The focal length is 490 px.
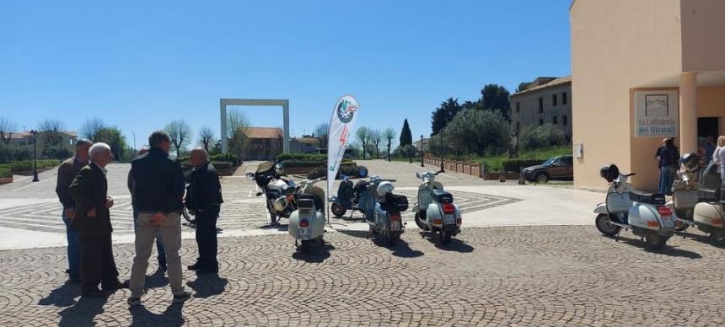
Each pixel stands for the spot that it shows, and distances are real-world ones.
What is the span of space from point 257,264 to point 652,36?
12.9m

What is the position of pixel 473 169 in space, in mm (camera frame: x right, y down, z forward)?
(6907, 394, 30422)

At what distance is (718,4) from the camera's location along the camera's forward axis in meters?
12.4

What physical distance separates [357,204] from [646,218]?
5.38 m

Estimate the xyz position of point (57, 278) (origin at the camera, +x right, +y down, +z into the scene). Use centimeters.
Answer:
(-366, 138, 586)

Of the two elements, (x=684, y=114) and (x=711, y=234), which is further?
(x=684, y=114)

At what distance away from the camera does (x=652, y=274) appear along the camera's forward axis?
18.6 ft

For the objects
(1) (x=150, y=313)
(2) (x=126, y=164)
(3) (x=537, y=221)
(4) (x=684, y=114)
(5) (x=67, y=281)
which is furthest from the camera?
(2) (x=126, y=164)

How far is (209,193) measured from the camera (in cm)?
605

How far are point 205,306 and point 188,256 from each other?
2.49 m

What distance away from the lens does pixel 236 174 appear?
114ft

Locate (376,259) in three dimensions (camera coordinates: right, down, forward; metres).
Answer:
(0.19, 1.31, 6.62)

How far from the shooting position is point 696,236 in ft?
26.1

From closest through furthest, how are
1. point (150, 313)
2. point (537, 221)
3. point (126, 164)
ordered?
point (150, 313)
point (537, 221)
point (126, 164)

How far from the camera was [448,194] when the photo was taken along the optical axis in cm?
789

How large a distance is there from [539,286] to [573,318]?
99 centimetres

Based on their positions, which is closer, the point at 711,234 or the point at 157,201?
the point at 157,201

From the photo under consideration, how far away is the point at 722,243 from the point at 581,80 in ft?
38.8

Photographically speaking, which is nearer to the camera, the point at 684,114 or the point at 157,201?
the point at 157,201

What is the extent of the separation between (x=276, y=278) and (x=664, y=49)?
12.6 metres

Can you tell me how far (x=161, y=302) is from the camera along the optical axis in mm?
4848

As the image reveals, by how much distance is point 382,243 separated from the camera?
7773 millimetres

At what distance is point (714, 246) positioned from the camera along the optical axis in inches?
283
